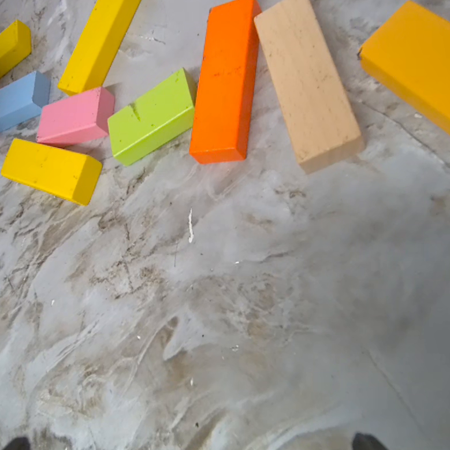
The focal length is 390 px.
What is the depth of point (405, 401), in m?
0.15
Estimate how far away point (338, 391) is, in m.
0.16
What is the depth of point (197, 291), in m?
0.21
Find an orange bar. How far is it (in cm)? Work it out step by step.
Pixel: (227, 80)
Opposite edges: (216, 162), (235, 0)
Apparent size = sqrt((235 - 216)**2 + (162 - 0)**2) = 163 px
True size ~ 9.1 cm
Distance from the camera = focal length * true size / apparent size = 390 * 9.1 / 163 = 21.8 cm
